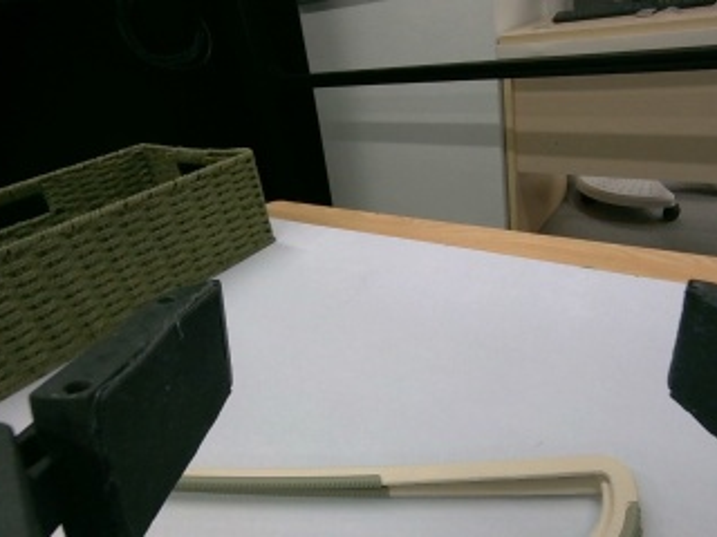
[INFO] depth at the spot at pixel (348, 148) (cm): 194.6
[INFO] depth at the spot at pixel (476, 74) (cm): 116.4
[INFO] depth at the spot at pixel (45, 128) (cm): 111.6
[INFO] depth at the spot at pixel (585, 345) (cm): 35.6
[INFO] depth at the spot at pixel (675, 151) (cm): 124.7
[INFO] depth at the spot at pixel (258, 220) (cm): 61.5
